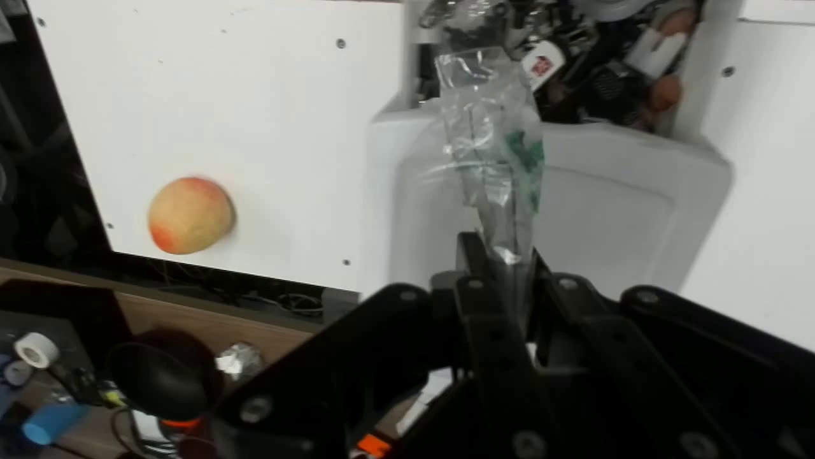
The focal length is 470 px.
If the yellow-red fruit seen at [191, 215] were moved halfway toward the white chest, would it then be right of the white chest in the camera's view? Return JSON.
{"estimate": "no"}

Where, left or right, would the yellow-red fruit seen at [191, 215] be in a top-bottom flipped copy of the picture? Return JSON.
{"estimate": "left"}

Suppose a sound pulse were emitted from the camera. Which would it hit sooner, the white chest or the yellow-red fruit seen at [191, 215]? Return JSON.
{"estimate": "the white chest"}

